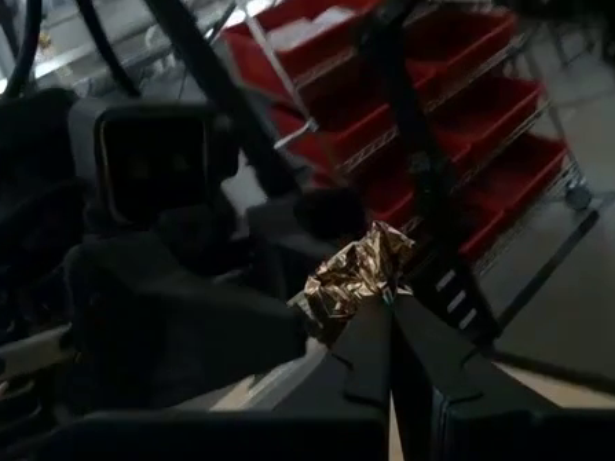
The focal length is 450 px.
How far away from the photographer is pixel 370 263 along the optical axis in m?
0.104

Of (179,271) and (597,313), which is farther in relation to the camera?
(597,313)

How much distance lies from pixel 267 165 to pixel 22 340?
48.7 centimetres

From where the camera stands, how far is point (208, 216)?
196 millimetres

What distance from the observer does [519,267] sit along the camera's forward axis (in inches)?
83.70

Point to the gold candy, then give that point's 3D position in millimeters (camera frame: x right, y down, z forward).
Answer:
(351, 281), at (11, 12, 107)

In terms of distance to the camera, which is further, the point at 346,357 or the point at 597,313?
the point at 597,313

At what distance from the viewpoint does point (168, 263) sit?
144 mm

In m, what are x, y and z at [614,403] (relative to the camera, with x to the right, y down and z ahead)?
(0.263, 0.149, 0.356)

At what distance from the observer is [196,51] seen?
588mm

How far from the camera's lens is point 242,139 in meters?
0.607

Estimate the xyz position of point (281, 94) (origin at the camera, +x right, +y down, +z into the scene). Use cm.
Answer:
(-9.5, -50.9, 169.0)

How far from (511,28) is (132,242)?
2.238m

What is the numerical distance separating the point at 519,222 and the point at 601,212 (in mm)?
479

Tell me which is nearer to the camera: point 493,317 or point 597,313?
point 493,317

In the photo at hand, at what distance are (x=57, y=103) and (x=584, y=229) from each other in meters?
2.405

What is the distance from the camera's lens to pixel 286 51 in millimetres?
1539

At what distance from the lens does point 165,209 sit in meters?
0.193
